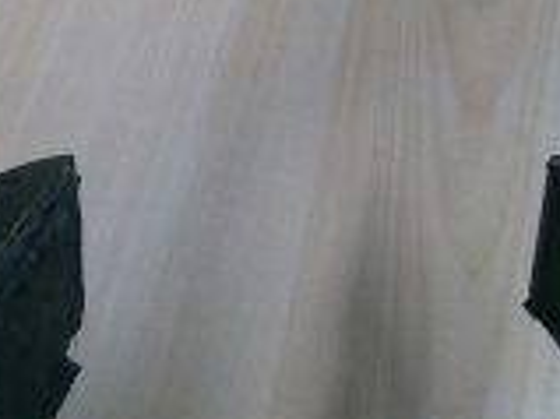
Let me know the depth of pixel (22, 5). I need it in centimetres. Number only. 22
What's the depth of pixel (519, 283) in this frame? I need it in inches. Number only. 7
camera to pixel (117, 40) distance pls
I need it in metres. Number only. 0.21
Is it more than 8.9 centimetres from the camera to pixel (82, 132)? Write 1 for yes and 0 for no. 1
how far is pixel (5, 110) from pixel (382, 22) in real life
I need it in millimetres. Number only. 106
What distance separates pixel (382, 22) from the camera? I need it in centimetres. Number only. 21
